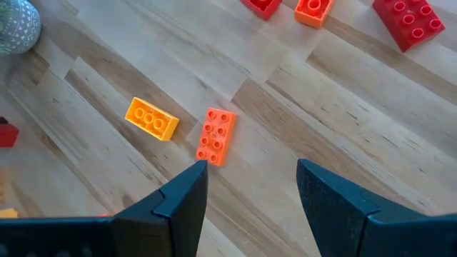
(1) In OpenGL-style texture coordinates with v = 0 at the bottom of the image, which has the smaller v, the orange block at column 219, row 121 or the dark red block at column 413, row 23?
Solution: the orange block
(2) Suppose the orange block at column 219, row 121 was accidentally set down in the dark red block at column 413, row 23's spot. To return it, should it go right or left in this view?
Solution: left
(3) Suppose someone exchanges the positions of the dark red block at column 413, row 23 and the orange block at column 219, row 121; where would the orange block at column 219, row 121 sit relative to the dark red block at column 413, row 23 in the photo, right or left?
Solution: right
